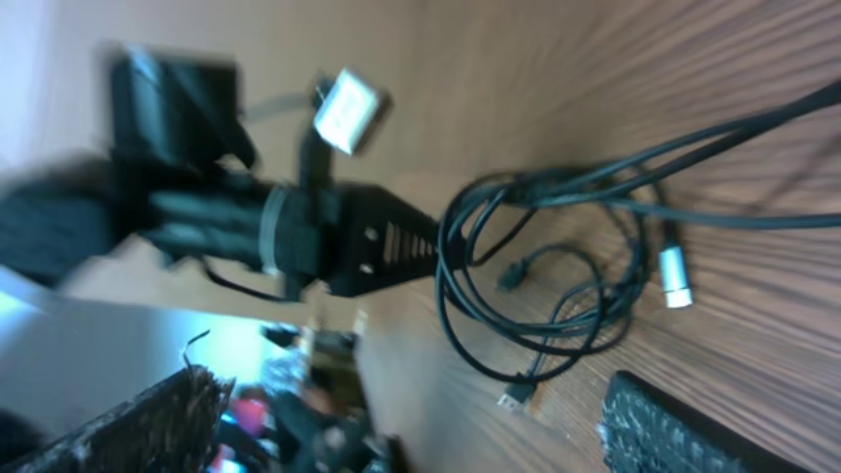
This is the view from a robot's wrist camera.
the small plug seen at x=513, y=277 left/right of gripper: Right.
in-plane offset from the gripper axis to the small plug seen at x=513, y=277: Right by 7.9 cm, then down by 11.1 cm.
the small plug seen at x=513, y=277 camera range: 35.8 cm.
